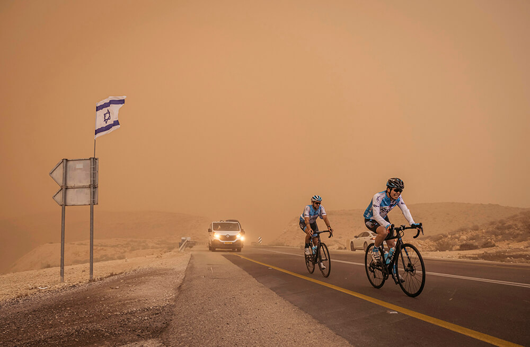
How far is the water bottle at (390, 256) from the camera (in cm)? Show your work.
Edge pixels: (392, 247), (386, 264)
True span ≈ 33.8 cm
Span in pixels = √((392 − 386)² + (264 − 247)²) = 18 px
Focal length ≈ 360 px
Distance from the camera = focal length × true span / span in pixels = 360 × 33.8 / 18 = 676.0 cm
